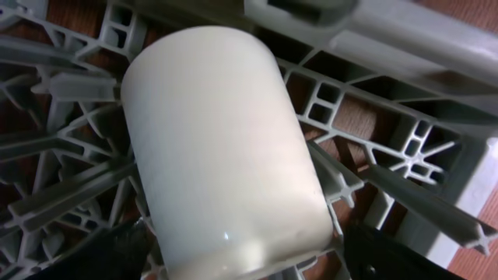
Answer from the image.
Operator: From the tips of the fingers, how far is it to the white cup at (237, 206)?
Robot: ~2 cm.
